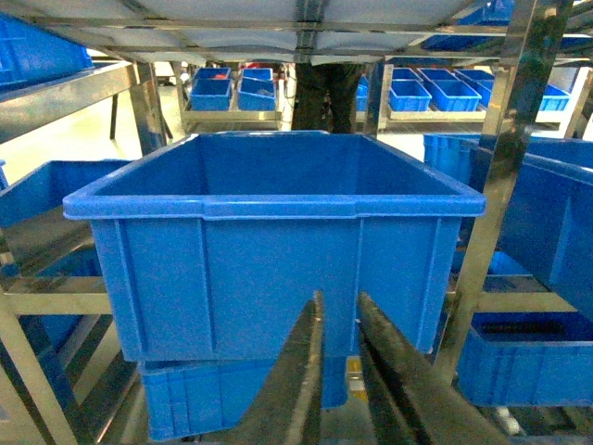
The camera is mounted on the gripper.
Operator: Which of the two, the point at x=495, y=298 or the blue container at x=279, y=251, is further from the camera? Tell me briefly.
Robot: The point at x=495, y=298.
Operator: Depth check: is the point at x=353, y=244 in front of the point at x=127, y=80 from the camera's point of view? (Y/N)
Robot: Y
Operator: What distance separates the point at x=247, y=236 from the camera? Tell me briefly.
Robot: I'd estimate 0.308 m.
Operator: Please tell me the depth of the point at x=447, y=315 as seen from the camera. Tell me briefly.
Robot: The point at x=447, y=315 sits about 0.534 m away.
